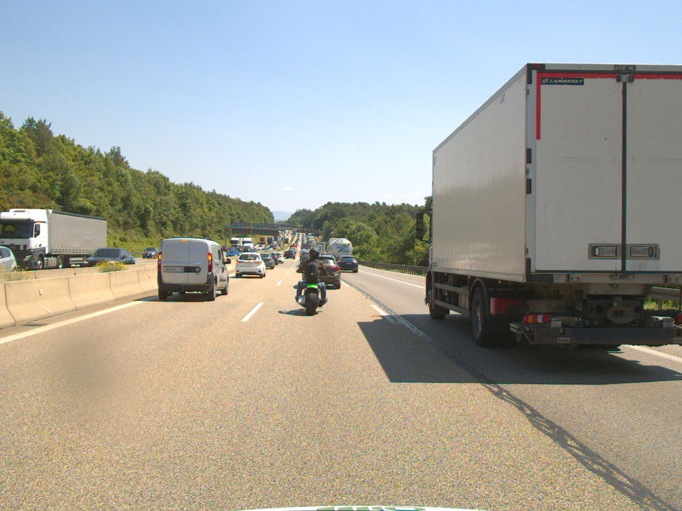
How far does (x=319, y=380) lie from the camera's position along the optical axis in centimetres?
842

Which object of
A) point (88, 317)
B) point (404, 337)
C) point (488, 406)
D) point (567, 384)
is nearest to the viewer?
point (488, 406)

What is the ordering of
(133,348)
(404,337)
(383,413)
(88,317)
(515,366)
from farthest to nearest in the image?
(88,317) > (404,337) > (133,348) > (515,366) > (383,413)

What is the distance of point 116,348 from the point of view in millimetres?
10816

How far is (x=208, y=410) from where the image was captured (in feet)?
21.8

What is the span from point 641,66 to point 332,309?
40.6ft

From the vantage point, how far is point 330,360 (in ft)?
32.8

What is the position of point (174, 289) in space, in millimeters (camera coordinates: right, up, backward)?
(-4944, -976, -20420)

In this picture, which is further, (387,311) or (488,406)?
(387,311)

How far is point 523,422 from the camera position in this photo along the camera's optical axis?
21.5 feet

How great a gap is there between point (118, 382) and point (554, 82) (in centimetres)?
619

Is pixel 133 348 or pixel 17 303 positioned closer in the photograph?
pixel 133 348

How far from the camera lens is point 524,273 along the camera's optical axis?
9.26 meters

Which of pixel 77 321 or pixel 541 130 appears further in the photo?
pixel 77 321

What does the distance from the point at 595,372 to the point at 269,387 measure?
4555mm

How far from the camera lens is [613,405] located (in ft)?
23.8

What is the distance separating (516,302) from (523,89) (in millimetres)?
3091

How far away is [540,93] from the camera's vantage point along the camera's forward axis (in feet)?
28.0

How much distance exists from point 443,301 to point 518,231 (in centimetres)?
634

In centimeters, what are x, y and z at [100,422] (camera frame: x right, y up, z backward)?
(-217, -144, -619)

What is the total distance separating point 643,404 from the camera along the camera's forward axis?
7426 mm

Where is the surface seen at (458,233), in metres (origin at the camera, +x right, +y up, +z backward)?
(2.32, 0.40, -13.57)

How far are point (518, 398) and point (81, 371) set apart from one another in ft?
17.9
